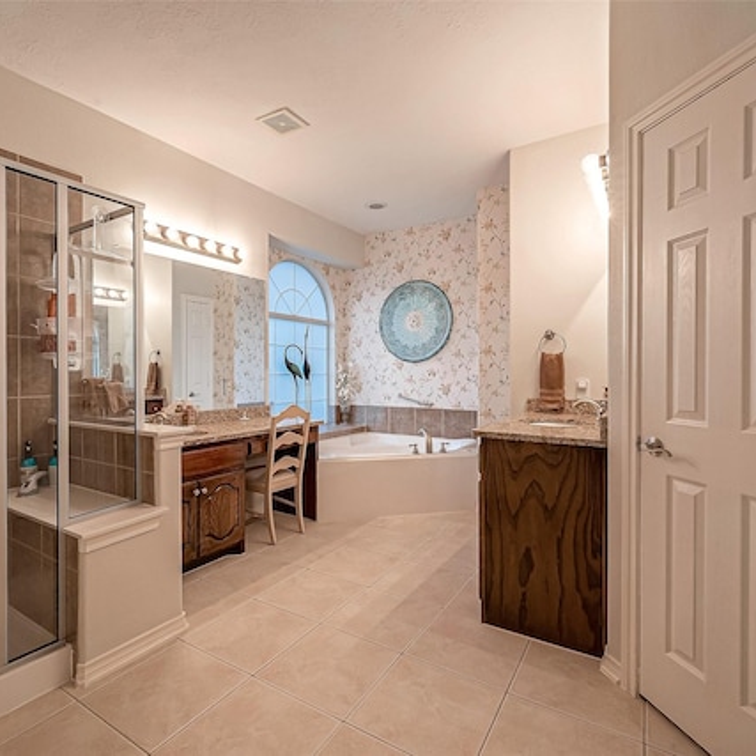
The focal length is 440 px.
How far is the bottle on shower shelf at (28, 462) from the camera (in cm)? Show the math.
Edge pixels: (26, 440), (26, 480)
Physical size ≈ 17.1 cm
Size in pixels = 480 − 440 = 40 px
Depth = focal length × physical size / size in pixels = 440 × 17.1 / 40 = 188.1 cm
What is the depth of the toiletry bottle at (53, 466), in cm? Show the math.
Edge pixels: (53, 439), (52, 486)
Physical size ≈ 20.1 cm
Size in pixels = √((53 − 52)² + (486 − 439)²) = 47 px
Depth = focal length × physical size / size in pixels = 440 × 20.1 / 47 = 188.2 cm
